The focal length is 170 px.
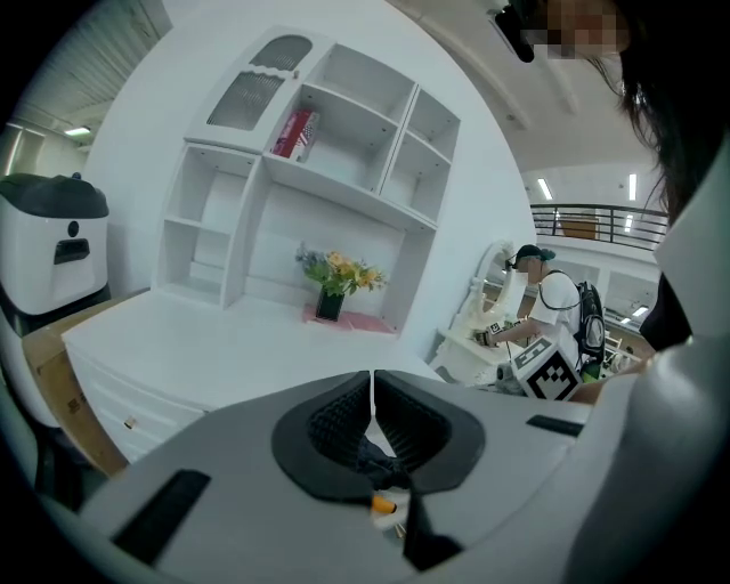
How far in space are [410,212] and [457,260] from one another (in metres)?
0.688

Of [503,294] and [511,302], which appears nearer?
[503,294]

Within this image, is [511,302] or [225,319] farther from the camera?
[511,302]

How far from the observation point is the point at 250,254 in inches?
25.26

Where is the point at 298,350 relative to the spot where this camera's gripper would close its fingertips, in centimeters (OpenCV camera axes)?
(-19.3, 11.6, 32.4)

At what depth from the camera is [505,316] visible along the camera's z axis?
151.8cm

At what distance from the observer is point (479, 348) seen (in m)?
0.991

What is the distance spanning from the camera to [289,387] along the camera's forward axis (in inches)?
11.78

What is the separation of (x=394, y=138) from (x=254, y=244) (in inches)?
28.22

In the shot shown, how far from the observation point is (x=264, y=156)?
40.8 cm

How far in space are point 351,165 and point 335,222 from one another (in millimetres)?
294

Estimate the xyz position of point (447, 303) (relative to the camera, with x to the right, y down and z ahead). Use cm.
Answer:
(58.9, 11.3, 117.7)

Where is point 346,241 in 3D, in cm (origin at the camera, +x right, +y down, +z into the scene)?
(-9.7, -22.6, 80.0)

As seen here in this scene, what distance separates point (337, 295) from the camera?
2.171 ft

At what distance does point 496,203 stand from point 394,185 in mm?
1045

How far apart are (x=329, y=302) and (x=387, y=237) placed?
0.460 metres

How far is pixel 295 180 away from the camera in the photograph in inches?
22.75

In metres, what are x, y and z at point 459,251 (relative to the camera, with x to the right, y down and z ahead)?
(0.645, -0.259, 1.102)

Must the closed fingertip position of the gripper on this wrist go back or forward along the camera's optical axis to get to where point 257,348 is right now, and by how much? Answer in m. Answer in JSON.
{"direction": "forward", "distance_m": 0.264}

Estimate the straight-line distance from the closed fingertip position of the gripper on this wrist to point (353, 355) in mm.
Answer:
422

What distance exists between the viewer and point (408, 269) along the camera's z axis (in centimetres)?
80.7

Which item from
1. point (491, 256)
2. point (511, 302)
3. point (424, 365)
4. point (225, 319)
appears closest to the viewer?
point (225, 319)

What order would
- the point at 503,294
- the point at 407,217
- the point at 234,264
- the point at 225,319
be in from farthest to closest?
the point at 503,294 → the point at 407,217 → the point at 234,264 → the point at 225,319

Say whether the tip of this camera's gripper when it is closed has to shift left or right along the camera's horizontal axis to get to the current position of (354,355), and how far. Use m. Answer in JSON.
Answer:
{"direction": "left", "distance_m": 0.046}

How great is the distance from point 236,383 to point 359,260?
0.706 meters

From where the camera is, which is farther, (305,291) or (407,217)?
(305,291)

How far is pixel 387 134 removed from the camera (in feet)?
1.885
